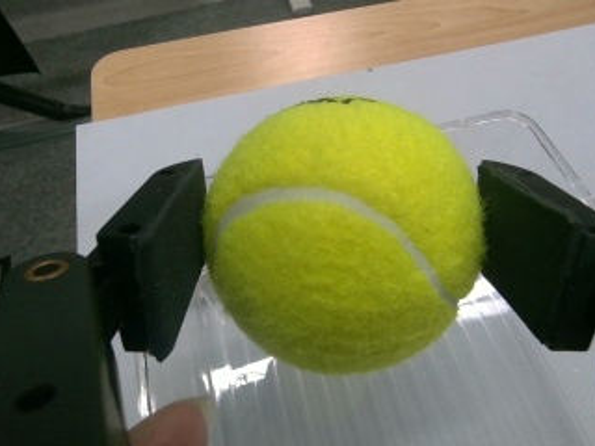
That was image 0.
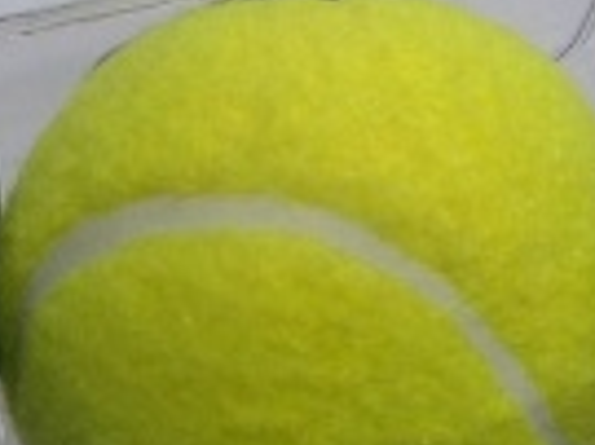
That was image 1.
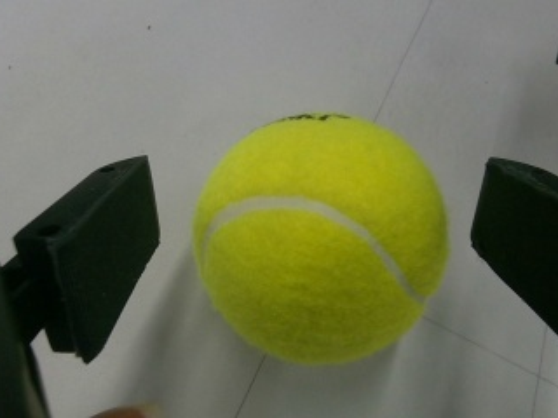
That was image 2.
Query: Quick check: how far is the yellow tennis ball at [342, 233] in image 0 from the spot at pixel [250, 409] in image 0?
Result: About 13.1 centimetres, straight-line.
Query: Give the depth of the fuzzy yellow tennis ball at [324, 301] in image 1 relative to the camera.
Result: About 6.5 centimetres from the camera.
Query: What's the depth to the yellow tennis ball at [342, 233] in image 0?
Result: Estimated at 6.5 centimetres.
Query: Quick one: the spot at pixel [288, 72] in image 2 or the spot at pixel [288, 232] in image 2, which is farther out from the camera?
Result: It would be the spot at pixel [288, 72] in image 2.
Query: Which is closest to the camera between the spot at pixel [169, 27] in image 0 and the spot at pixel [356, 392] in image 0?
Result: The spot at pixel [356, 392] in image 0 is nearer the lens.
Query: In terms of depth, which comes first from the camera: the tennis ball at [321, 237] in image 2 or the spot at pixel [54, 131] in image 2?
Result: Going with the tennis ball at [321, 237] in image 2.
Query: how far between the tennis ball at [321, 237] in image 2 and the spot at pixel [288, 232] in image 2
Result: Best guess: 0.7 centimetres.
